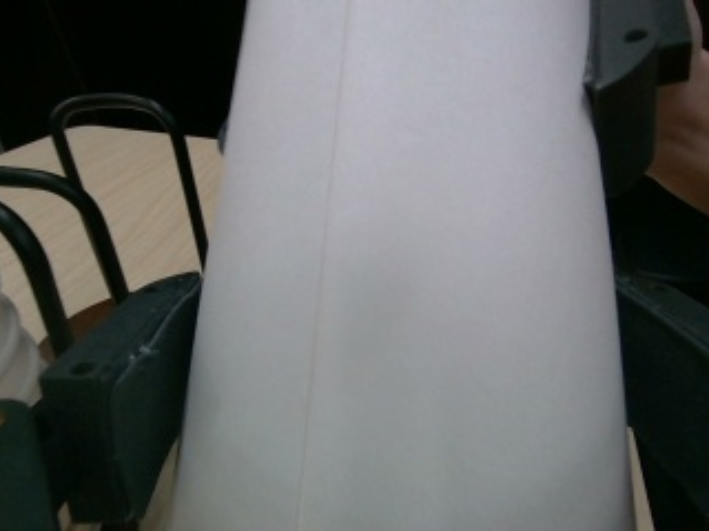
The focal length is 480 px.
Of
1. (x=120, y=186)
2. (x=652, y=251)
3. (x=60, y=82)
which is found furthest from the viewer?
(x=60, y=82)

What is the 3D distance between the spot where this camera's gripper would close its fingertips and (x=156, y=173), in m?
0.431

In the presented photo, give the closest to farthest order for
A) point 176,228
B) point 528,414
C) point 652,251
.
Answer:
point 528,414 < point 652,251 < point 176,228

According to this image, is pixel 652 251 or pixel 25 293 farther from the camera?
pixel 652 251

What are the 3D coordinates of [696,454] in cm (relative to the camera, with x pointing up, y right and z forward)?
(-2.6, 4.6, 6.5)

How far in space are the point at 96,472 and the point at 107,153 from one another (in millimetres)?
533

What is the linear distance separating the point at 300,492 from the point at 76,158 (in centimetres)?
55.0

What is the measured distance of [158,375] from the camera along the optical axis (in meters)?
0.071

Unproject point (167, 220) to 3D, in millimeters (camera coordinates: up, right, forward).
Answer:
(38, -158, 402)

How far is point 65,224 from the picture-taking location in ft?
1.282

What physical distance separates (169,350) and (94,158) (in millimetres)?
514

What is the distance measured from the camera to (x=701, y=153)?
223 millimetres

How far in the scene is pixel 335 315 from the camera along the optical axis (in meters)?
0.060

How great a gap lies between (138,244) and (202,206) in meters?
0.077

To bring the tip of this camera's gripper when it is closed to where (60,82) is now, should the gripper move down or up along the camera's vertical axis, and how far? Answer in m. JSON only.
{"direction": "up", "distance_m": 0.470}

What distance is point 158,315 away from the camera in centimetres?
7.5

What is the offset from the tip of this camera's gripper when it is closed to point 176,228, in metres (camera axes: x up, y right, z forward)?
(0.037, -0.154, 0.275)

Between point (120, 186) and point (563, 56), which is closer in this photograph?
point (563, 56)

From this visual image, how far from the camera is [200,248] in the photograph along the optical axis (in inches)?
9.83

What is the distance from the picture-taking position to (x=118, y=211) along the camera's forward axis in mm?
410

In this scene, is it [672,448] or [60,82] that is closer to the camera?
[672,448]

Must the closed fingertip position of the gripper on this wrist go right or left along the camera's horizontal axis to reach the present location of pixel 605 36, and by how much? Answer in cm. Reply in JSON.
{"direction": "right", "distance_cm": 2.5}

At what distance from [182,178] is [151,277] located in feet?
0.419

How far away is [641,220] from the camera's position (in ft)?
1.216

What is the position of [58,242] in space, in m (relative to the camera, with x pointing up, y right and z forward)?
(0.018, -0.229, 0.369)

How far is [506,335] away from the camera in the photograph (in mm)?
58
